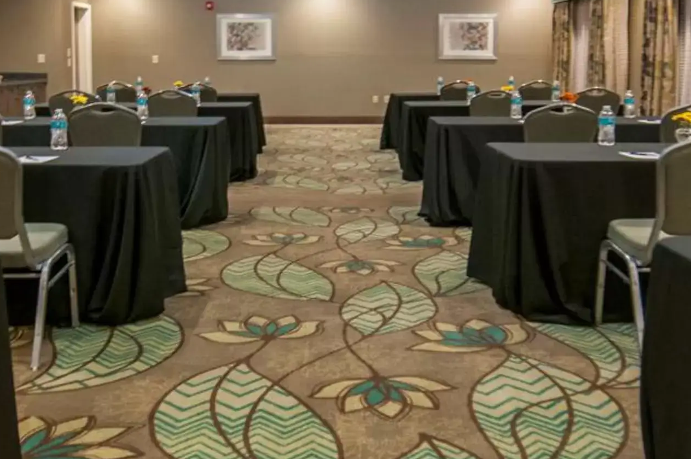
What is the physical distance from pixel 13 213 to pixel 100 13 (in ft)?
52.5

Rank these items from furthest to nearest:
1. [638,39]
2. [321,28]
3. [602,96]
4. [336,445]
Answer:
[321,28]
[638,39]
[602,96]
[336,445]

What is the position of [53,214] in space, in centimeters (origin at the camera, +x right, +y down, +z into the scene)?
(-125, -6, 493)

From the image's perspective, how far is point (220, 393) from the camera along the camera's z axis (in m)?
3.95

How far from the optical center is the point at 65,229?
4.69 meters

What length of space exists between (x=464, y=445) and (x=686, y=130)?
3.09m

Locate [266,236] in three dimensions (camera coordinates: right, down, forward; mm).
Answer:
(-513, 47, 7433)

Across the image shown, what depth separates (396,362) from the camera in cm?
434

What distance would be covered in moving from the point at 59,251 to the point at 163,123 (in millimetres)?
3045

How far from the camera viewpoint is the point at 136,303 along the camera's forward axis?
4.97 metres

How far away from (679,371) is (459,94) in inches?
404

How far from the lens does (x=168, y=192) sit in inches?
211

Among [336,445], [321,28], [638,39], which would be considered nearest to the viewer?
[336,445]

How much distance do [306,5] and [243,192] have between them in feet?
34.5

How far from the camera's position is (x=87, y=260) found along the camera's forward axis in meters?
4.97

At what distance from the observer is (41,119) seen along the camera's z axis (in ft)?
27.7

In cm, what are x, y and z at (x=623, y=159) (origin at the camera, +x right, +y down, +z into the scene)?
(121, -30, 503)

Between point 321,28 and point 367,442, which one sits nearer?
point 367,442

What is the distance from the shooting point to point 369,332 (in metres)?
4.83

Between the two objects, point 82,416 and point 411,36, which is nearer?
point 82,416

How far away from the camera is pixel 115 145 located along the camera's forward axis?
662 cm

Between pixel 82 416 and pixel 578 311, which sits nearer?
pixel 82 416

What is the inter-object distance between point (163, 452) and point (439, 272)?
301 cm
